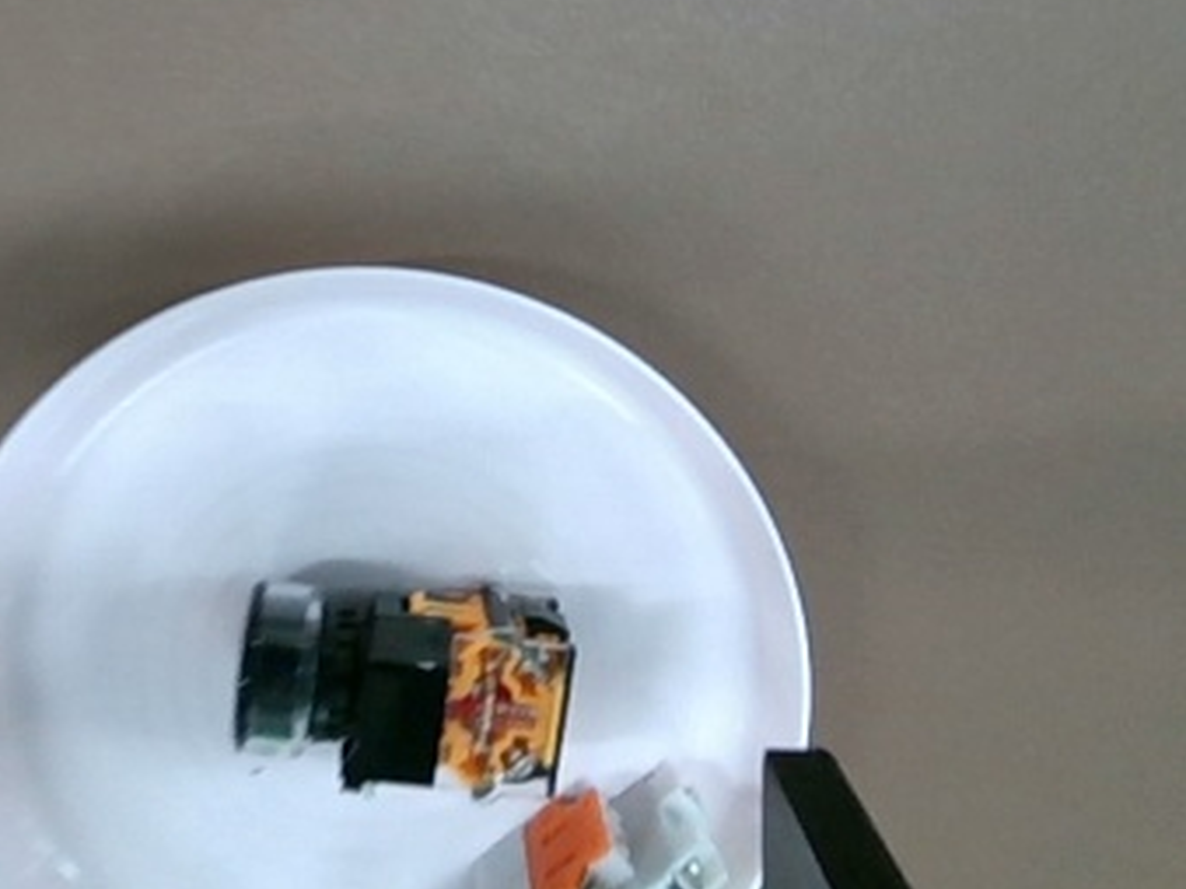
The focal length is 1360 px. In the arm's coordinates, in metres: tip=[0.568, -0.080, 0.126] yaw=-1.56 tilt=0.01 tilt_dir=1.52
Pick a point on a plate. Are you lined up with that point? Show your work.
Plate: pixel (400, 428)
Where the gripper would land: (403, 488)
Gap right in the image ≈ 0.000 m
Gap up in the image ≈ 0.013 m
Image right, in the arm's axes = (cos(yaw), sin(yaw)) = (cos(-1.56), sin(-1.56)) = (0.011, -1.000)
Image up, in the arm's axes = (-sin(yaw), cos(yaw)) = (1.000, 0.011)
Move = gap right × image right + gap up × image up = 0.000 × (0.011, -1.000) + 0.013 × (1.000, 0.011) = (0.013, 0.000) m
Goal = tip + move = (0.568, -0.080) + (0.013, 0.000) = (0.581, -0.080) m
Length of the move = √(0.013² + 0.000²) = 0.013 m
Lined up (within 0.02 m)? 0.013 < 0.02, so yes
